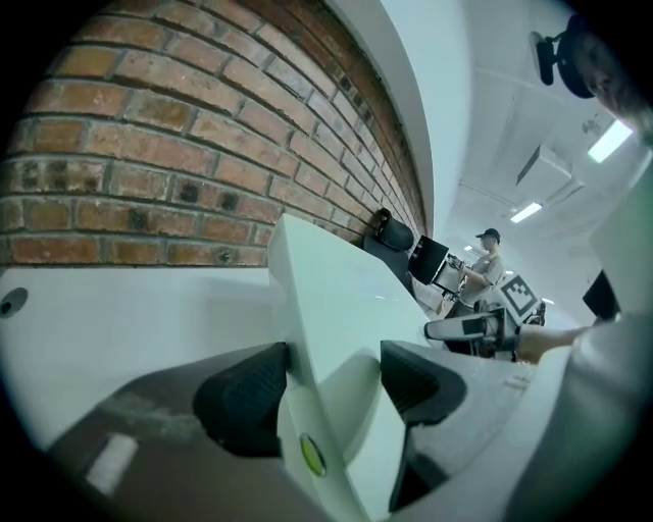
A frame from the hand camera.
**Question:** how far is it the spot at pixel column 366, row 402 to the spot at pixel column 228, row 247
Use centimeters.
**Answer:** 36.0 centimeters

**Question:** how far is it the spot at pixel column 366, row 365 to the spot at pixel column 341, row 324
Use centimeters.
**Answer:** 3.2 centimeters

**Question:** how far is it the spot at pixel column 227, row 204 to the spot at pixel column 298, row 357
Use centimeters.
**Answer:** 31.1 centimeters

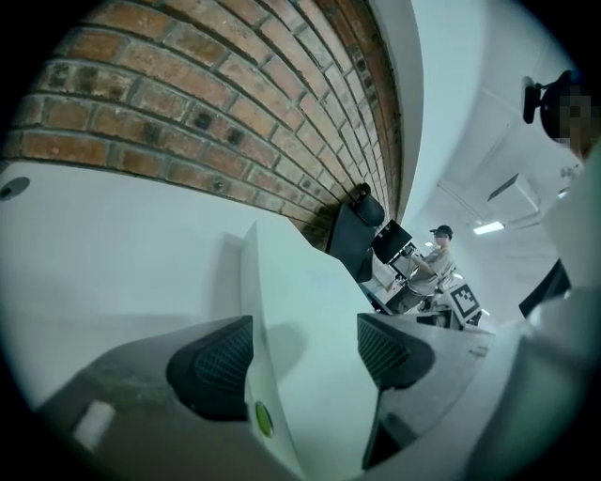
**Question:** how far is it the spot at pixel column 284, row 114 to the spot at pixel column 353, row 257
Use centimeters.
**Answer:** 77.9 centimeters

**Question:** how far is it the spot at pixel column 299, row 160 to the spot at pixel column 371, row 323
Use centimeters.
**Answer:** 44.4 centimeters

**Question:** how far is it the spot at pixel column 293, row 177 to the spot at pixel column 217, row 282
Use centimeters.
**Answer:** 37.8 centimeters

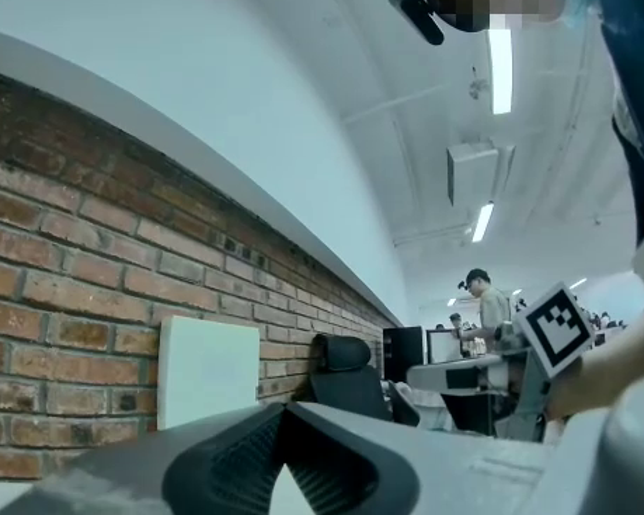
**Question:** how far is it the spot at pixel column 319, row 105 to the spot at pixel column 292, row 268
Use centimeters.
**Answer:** 118.9 centimeters

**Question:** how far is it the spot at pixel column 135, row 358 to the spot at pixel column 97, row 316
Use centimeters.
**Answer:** 10.5 centimeters

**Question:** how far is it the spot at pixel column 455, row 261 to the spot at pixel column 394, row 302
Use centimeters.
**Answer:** 293.3 centimeters

